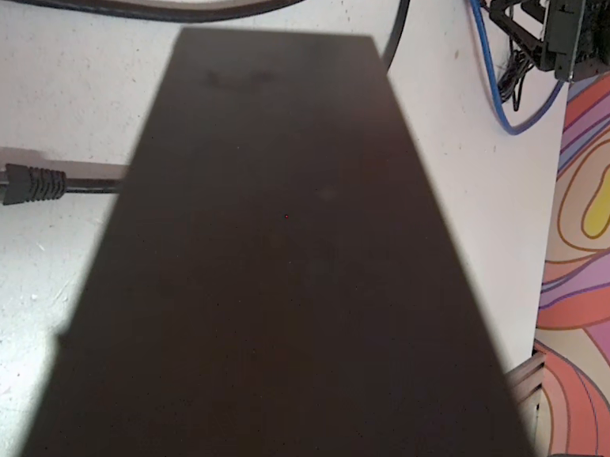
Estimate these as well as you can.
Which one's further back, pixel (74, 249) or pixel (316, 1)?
Between pixel (74, 249) and pixel (316, 1), the one lying at greater depth is pixel (316, 1).

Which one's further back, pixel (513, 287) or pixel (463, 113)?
Between pixel (513, 287) and pixel (463, 113), the one lying at greater depth is pixel (513, 287).

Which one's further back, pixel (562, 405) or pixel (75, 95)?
Between pixel (562, 405) and pixel (75, 95), the one lying at greater depth is pixel (562, 405).

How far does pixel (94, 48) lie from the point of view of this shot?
The camera sees pixel (94, 48) at a depth of 214 mm.

